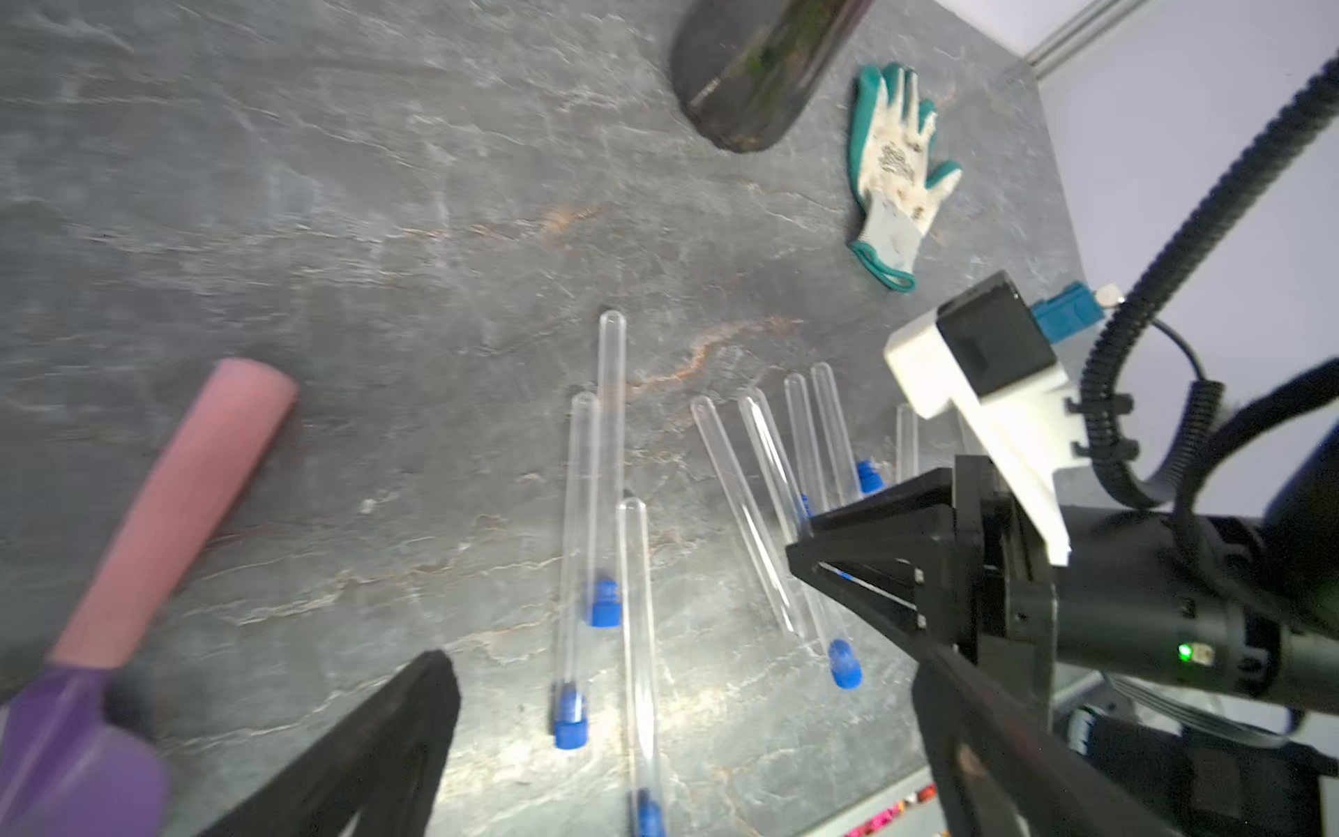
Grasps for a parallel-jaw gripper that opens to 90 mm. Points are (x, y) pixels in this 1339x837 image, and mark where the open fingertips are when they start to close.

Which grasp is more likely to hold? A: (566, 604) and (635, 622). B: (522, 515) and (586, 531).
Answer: A

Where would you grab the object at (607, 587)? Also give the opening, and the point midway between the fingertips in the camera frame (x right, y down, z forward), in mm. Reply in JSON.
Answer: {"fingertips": [[573, 595], [634, 612]], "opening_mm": 35, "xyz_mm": [-36, 93, 242]}

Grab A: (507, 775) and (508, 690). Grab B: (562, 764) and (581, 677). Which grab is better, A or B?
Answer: B

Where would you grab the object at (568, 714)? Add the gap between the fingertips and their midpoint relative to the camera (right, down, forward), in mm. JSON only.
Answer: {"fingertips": [[566, 761], [568, 680]], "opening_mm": 33, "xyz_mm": [-51, 138, 224]}

